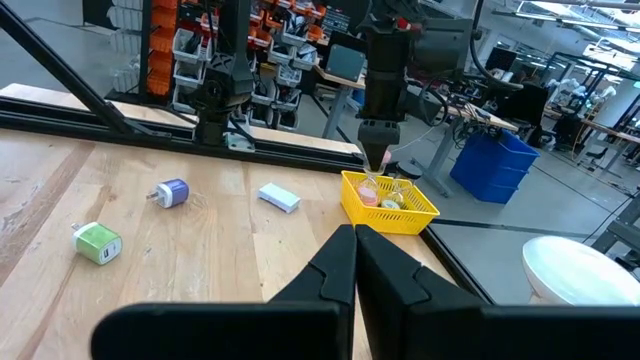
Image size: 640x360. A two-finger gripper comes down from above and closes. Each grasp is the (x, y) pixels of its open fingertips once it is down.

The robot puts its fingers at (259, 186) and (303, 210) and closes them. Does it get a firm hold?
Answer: Yes

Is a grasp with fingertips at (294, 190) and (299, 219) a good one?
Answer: No

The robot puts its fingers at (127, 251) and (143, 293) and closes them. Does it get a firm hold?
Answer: No

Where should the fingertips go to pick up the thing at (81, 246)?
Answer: [[59, 245], [132, 255]]

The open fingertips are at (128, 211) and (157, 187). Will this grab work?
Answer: No

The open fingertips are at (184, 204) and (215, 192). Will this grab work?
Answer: No

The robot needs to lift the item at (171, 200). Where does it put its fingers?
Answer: [[141, 195], [195, 199]]

